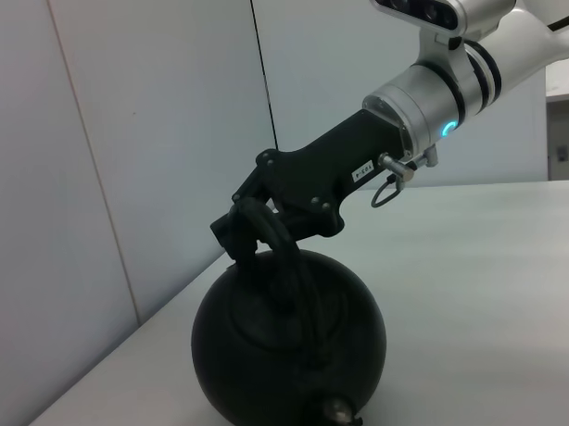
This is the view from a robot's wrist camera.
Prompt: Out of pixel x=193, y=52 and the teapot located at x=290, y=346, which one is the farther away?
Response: pixel x=193, y=52

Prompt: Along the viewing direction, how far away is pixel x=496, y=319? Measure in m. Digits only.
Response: 0.488

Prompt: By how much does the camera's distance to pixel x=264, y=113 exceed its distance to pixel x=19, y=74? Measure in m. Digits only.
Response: 0.416

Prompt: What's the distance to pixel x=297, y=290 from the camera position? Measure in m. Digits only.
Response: 0.327

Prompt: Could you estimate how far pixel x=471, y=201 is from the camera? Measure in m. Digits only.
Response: 0.770

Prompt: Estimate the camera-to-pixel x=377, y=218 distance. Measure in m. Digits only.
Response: 0.780

